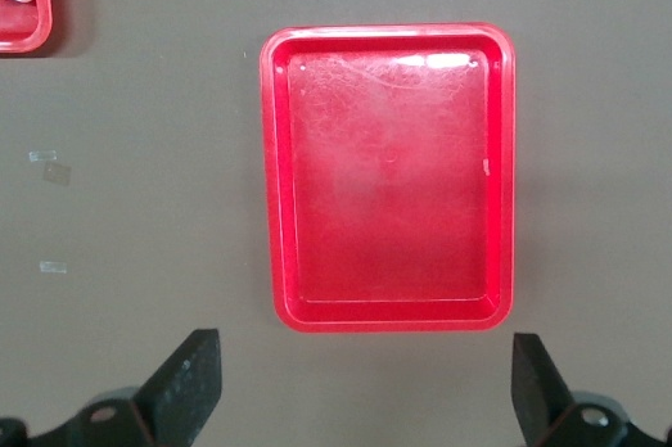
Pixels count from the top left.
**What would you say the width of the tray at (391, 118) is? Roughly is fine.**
To fit around the tray at (391, 118), the fingers should spread 26 cm.

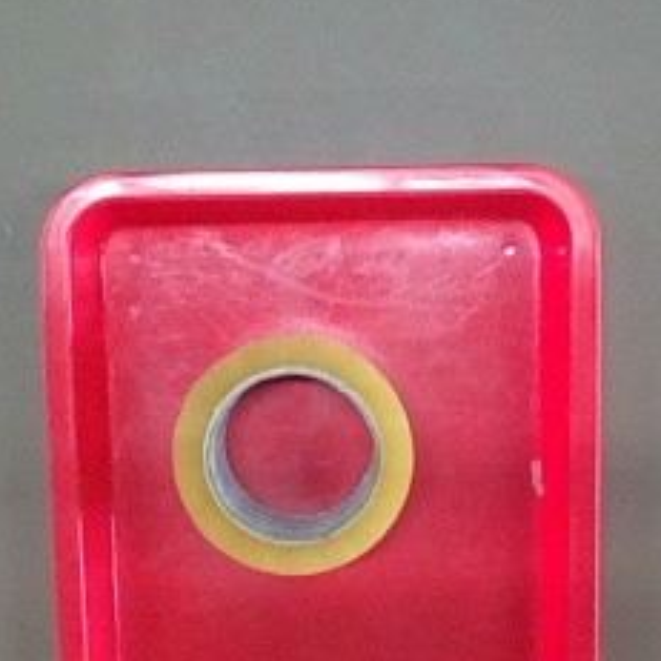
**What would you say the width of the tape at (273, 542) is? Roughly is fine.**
To fit around the tape at (273, 542), the fingers should spread 11 cm.

